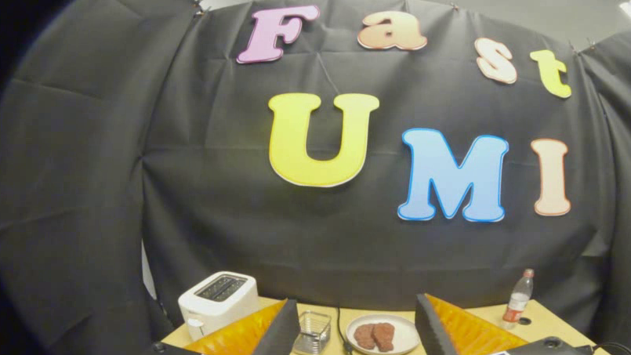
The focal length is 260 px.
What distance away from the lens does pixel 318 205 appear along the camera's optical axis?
0.699 meters

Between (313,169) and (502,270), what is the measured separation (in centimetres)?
71.9

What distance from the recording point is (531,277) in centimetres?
43.3

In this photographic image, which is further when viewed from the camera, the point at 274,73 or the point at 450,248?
the point at 274,73

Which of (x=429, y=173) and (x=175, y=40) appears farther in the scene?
(x=175, y=40)

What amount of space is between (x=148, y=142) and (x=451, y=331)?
3.182ft

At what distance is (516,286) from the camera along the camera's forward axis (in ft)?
1.491

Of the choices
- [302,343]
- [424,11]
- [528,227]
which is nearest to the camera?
[302,343]

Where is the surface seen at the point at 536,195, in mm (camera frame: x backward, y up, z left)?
(-577, -57, -728)

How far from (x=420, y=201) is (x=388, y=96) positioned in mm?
369

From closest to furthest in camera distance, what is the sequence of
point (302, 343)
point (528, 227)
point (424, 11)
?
point (302, 343) → point (528, 227) → point (424, 11)

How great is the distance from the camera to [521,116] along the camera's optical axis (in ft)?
1.990

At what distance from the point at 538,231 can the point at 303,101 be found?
3.024ft

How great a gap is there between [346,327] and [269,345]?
0.642m

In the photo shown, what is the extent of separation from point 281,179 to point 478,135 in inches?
24.53

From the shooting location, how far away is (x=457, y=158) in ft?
2.134

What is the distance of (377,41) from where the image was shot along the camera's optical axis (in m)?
0.714

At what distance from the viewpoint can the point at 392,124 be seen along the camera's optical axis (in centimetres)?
68.4

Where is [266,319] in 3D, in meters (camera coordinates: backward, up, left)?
(-0.117, -0.089, 0.031)

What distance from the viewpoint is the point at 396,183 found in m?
0.677

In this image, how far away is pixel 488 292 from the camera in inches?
23.13

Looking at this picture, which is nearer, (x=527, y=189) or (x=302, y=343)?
(x=302, y=343)

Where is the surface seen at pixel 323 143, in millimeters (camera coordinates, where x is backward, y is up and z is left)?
(-716, 114, -21)
